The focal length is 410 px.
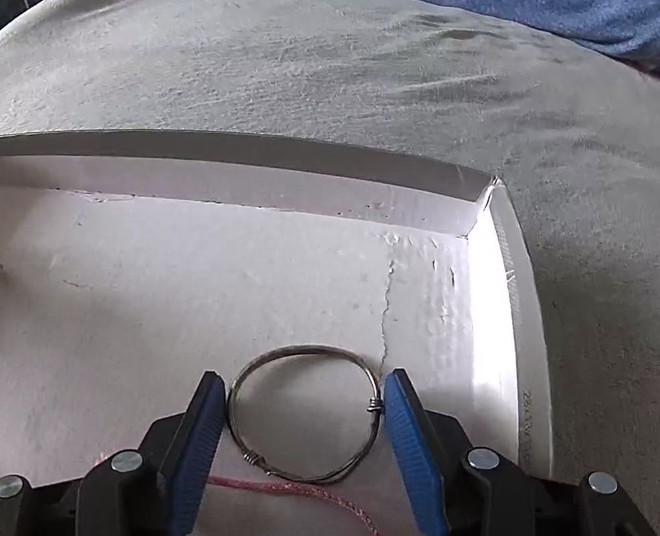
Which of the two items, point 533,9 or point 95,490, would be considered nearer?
point 95,490

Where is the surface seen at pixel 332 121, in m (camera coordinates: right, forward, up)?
(0.002, 0.250, 0.092)

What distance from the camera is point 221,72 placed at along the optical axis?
294mm

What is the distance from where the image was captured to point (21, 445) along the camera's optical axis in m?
0.104

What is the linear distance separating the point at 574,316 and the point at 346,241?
10.8cm

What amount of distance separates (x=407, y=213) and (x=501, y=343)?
0.070 metres

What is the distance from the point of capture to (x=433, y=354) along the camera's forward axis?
14.1 cm

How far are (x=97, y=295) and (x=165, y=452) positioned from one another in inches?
3.81

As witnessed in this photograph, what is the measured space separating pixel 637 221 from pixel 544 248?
10.2 centimetres

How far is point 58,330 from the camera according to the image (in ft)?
0.444

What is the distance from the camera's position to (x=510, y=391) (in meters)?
0.105

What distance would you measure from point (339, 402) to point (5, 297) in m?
0.151

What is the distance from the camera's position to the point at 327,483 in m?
0.110

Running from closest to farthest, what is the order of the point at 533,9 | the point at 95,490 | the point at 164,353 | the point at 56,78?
the point at 95,490, the point at 164,353, the point at 56,78, the point at 533,9

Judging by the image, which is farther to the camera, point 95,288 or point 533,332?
point 95,288

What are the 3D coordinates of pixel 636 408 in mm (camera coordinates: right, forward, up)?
(130, 131, -57)

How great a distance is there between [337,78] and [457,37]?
0.676 ft

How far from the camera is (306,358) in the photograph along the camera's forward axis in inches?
5.38

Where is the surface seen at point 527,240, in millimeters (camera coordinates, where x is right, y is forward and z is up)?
(99, 190, 14)

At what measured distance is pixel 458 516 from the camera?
0.064 meters

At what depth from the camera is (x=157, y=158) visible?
166 mm

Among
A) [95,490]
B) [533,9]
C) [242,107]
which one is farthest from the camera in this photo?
[533,9]

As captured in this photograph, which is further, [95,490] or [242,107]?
[242,107]
